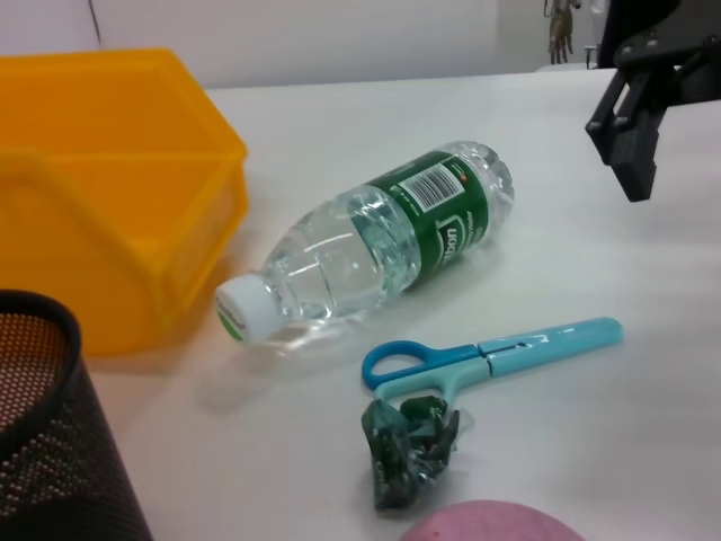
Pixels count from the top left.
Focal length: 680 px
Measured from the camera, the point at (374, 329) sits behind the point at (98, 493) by 14.8 centimeters.
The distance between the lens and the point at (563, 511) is 25.2 centimeters.
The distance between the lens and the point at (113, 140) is 41.7 centimeters.
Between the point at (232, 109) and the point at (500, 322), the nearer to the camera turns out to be the point at (500, 322).
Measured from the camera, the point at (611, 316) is 34.3 centimeters away.
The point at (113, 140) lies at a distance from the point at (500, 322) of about 25.3 centimeters.
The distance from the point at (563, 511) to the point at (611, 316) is 12.3 centimeters.
